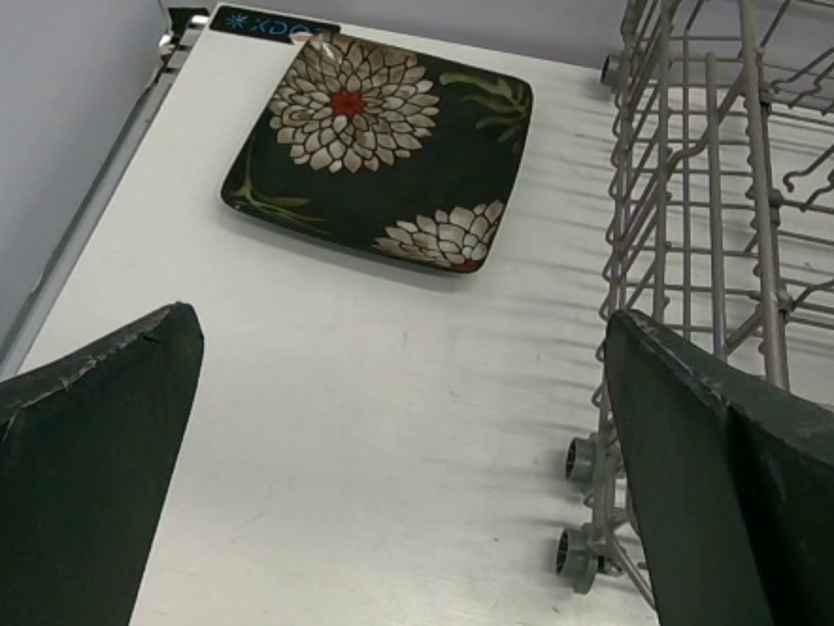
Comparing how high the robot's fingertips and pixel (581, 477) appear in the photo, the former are higher.
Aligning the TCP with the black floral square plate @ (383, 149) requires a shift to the left.
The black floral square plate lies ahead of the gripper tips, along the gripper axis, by 325 millimetres.
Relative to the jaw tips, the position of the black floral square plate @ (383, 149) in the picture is higher.
